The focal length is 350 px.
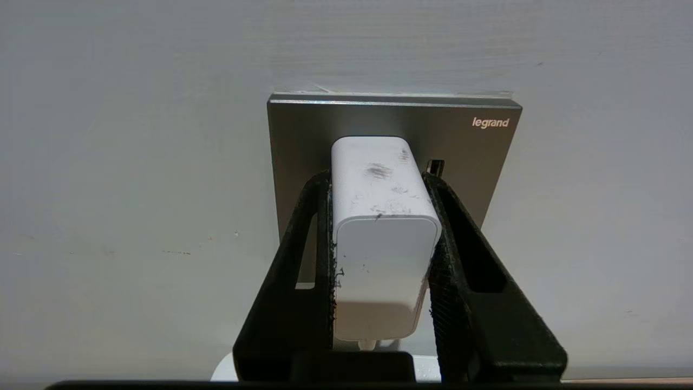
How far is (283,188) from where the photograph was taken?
5.17 inches

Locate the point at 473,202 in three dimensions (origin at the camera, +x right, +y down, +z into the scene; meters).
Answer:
(0.050, 0.001, 0.138)

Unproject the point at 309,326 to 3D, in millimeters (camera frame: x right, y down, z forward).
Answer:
(-8, 26, 72)

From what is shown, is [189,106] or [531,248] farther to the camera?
[531,248]

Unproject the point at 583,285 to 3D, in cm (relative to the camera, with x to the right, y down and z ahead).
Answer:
(12.0, 4.3, 17.6)

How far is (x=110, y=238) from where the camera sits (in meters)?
0.151

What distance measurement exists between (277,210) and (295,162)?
23 millimetres

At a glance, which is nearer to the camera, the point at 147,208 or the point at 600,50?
the point at 600,50

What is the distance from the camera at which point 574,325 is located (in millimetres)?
195

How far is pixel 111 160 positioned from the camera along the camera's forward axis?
13.0 cm

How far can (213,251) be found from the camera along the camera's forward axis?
0.157 metres

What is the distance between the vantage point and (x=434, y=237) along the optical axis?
0.097 metres

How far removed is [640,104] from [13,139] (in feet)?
0.736

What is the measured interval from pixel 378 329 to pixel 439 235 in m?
0.044

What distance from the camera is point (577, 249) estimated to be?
0.162m

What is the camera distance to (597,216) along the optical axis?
0.495 ft

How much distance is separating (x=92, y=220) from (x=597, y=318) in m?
0.256

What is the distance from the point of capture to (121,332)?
0.189 m

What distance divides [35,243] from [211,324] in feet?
0.286
